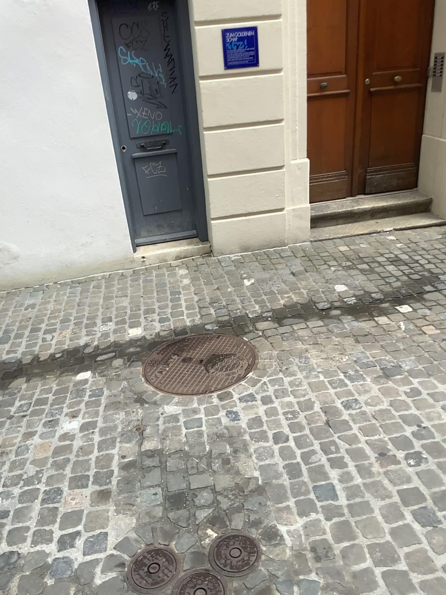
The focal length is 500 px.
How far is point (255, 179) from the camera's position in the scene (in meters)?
4.25

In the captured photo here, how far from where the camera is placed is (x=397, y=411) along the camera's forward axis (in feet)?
7.79

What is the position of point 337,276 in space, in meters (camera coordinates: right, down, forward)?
(0.91, -0.11, 3.94)

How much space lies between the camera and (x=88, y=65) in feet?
12.0

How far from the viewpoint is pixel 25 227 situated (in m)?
4.08

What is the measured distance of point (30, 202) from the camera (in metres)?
4.00

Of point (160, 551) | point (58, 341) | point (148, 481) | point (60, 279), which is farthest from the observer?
point (60, 279)

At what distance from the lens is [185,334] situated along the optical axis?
3359mm

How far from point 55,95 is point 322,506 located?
11.0 feet

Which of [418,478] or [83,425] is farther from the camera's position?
[83,425]

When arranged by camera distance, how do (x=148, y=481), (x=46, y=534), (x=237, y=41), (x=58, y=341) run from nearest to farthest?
(x=46, y=534), (x=148, y=481), (x=58, y=341), (x=237, y=41)

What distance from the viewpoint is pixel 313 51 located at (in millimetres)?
4781

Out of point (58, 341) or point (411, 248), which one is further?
point (411, 248)

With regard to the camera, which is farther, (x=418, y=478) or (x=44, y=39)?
(x=44, y=39)

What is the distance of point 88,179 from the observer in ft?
13.1

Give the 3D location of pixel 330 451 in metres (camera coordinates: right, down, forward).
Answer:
(0.48, 0.70, 2.18)

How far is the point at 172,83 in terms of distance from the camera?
4.08m

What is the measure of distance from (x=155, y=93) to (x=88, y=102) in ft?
1.97

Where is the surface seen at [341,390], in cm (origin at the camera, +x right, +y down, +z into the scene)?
(62, 52, 258)

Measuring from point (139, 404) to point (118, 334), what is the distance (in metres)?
0.85

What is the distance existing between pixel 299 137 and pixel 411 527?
10.8 ft

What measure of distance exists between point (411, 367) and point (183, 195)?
2.59 m

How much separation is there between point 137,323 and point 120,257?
1030 millimetres
